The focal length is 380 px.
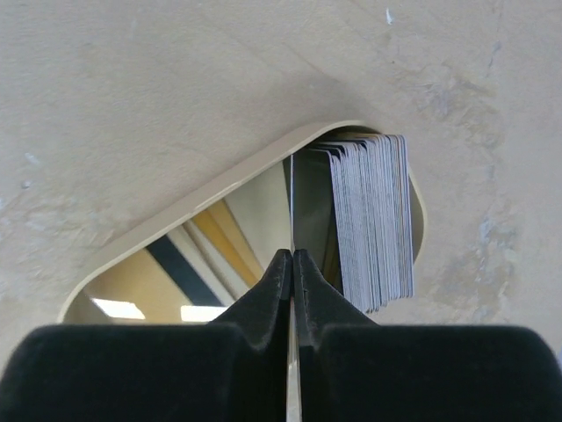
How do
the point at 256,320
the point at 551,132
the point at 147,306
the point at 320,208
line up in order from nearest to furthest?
the point at 256,320 < the point at 320,208 < the point at 147,306 < the point at 551,132

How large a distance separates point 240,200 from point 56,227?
0.300 feet

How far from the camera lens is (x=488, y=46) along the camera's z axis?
0.254 meters

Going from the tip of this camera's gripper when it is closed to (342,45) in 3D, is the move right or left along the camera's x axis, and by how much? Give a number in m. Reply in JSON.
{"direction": "right", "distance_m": 0.031}

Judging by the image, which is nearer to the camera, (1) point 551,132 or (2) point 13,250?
(2) point 13,250

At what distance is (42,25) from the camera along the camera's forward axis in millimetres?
171

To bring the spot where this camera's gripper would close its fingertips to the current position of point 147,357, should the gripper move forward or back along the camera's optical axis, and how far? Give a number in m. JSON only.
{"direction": "back", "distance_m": 0.117}

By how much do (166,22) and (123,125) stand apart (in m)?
0.054

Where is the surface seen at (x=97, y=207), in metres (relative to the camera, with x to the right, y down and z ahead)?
(-0.091, -0.001, 0.193)

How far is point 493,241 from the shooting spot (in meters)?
0.295

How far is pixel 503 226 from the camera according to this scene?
295 mm

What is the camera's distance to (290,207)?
0.216m

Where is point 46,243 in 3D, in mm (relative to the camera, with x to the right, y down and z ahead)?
(-114, 16, 189)

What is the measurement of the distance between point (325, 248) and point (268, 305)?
9.9cm

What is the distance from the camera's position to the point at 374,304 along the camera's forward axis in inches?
7.39

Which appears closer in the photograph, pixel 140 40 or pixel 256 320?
pixel 256 320

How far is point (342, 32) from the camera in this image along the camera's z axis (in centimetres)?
21.7

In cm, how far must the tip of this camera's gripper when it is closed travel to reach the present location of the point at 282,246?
8.0

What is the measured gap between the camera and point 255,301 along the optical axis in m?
0.092

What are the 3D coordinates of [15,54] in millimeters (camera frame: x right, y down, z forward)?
(-115, -68, 170)

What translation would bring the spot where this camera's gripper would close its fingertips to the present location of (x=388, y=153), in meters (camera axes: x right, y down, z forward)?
(0.046, -0.045, 0.028)

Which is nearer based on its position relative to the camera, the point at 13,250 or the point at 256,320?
the point at 256,320

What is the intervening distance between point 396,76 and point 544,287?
0.244m

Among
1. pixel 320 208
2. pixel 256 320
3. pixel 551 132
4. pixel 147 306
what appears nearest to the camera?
pixel 256 320

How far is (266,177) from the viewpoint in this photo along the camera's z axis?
21.8 cm

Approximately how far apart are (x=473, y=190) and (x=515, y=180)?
43 mm

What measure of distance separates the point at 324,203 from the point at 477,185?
0.159 metres
